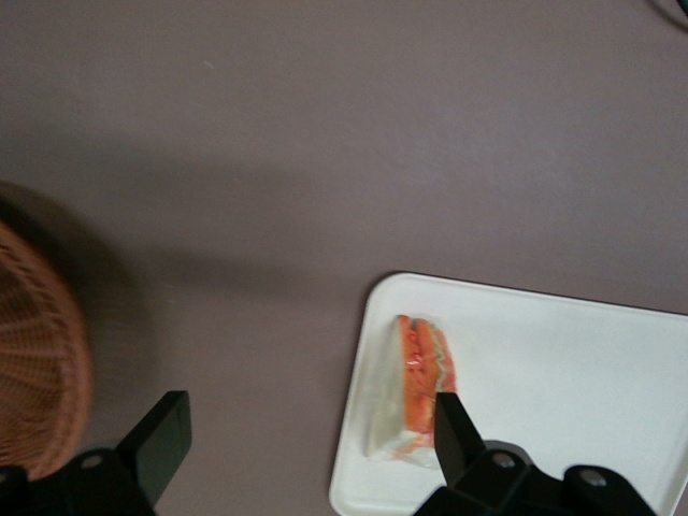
**Is point [615, 258] located more distant from the camera compared to point [196, 61]?**
Yes.

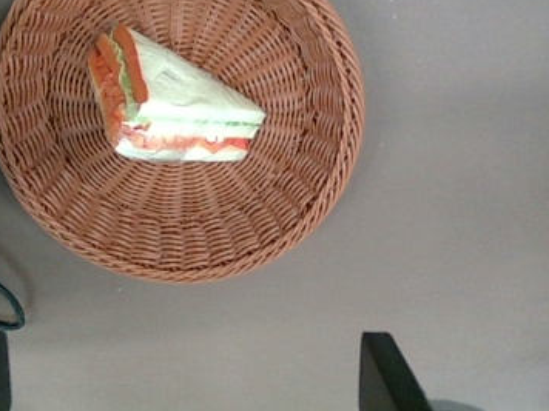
**Is point [224, 103] located more distant from the camera compared to point [525, 265]?**
No.

